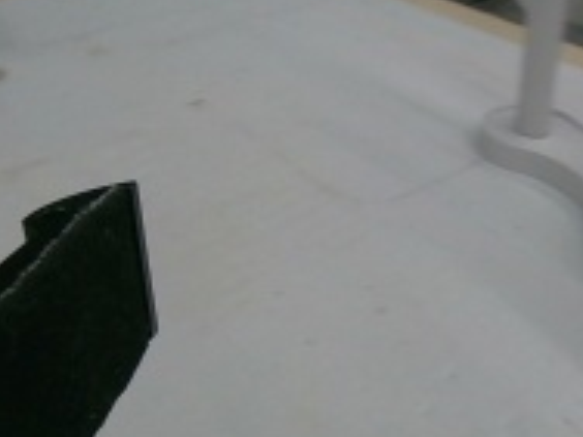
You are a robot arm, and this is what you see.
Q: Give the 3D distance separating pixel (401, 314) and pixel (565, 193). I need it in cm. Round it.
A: 12
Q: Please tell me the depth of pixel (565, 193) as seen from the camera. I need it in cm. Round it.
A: 33
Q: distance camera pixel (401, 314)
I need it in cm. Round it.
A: 27
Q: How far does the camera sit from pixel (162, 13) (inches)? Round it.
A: 23
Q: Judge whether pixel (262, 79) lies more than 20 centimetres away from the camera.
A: yes
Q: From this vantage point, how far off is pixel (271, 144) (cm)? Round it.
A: 39
